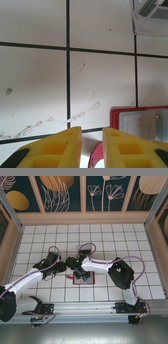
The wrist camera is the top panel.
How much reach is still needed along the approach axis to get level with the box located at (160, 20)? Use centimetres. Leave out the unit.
14.3
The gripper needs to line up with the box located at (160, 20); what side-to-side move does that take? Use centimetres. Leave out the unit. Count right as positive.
9.3
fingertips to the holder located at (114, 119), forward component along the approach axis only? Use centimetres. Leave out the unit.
7.7
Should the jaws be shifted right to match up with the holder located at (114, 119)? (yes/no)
Yes
